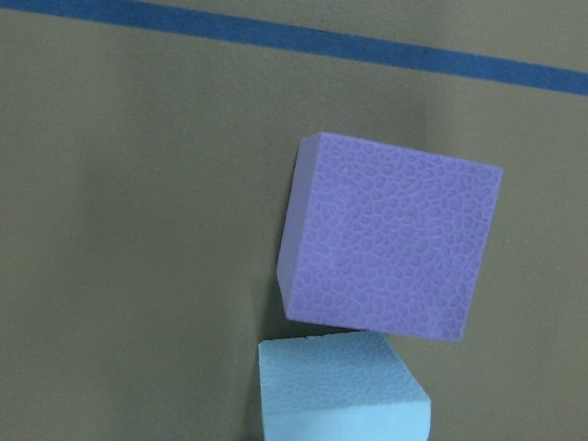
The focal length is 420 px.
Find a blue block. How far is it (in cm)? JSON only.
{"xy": [335, 396], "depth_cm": 15.1}
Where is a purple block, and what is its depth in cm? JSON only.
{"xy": [390, 249], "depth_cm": 13.5}
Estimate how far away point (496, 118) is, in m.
0.193
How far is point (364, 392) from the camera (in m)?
0.152
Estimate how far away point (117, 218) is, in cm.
18.3
